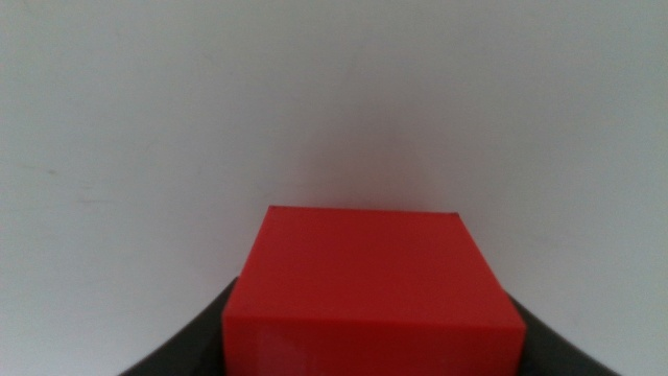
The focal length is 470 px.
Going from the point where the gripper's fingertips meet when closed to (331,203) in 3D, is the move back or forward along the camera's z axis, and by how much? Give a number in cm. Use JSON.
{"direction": "forward", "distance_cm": 2.3}

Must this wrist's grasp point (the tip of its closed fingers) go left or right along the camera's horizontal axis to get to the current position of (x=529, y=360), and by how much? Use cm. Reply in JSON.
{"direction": "right", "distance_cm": 2.8}

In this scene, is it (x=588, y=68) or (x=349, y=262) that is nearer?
(x=349, y=262)

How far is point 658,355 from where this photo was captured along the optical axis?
6.27 inches

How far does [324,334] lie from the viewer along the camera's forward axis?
83mm

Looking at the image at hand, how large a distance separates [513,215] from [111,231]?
123 mm

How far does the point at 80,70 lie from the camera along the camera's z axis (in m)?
0.13

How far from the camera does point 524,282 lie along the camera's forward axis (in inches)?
5.93

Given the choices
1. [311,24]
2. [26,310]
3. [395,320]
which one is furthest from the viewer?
[26,310]

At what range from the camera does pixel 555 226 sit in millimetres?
145

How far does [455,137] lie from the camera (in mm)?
136

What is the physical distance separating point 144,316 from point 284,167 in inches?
2.76

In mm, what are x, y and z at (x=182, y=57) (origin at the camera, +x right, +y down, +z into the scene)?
(-42, -35, 130)

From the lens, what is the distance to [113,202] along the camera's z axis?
143 mm

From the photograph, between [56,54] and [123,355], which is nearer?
[56,54]

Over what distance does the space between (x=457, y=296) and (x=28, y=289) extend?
0.14m

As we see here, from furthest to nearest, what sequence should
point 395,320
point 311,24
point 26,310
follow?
1. point 26,310
2. point 311,24
3. point 395,320

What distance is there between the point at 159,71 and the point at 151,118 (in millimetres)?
13

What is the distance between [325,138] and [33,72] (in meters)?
0.08

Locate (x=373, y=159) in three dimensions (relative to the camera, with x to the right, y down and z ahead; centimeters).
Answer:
(1.1, -0.8, 13.7)

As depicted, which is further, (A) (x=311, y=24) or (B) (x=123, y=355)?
(B) (x=123, y=355)

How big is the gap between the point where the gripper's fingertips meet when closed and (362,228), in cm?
2.1

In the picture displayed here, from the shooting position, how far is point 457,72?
130 mm

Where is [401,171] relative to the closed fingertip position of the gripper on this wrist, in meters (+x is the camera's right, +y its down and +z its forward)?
(0.013, -0.036, 0.020)

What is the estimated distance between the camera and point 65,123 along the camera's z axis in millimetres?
135

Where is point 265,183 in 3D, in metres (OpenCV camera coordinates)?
(-0.020, -0.001, 0.140)

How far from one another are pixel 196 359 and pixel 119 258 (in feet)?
0.28
